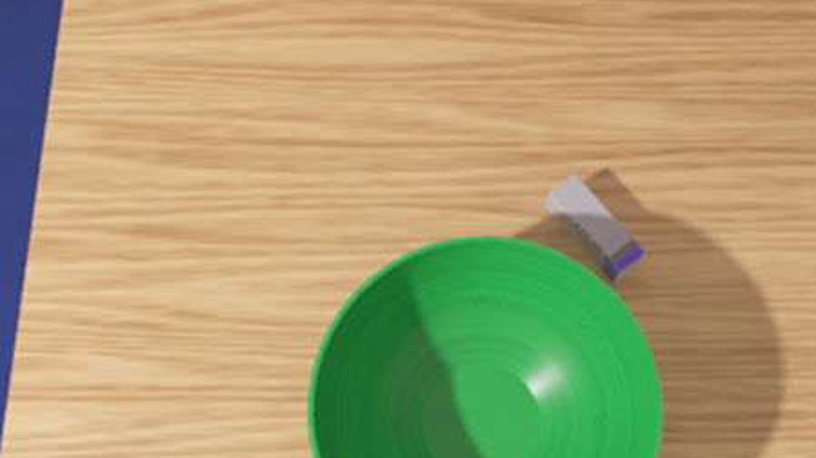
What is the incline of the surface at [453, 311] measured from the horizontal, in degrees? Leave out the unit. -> 43
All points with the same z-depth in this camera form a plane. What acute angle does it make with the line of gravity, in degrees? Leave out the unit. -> 69
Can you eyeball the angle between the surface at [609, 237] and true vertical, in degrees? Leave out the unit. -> 90
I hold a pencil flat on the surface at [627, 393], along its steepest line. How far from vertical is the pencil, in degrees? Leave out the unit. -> 28
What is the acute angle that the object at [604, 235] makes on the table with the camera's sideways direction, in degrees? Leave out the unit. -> 53
